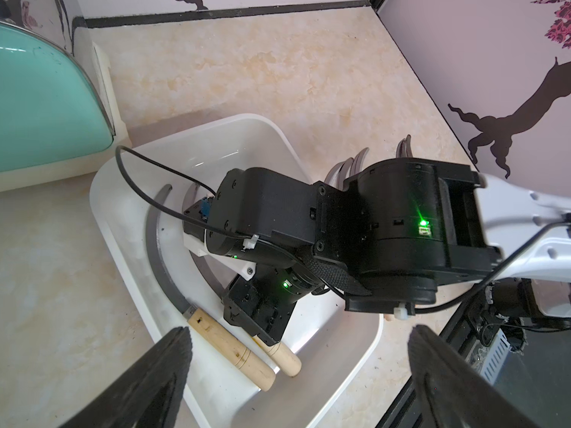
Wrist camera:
Input: If the mint toaster were moved farther out on its current side of the gripper, which way would it go in the image, right or left?
Output: left
Input: If this photo were flipped top-to-bottom, on which side would the mint toaster appear, right or left?
Output: left
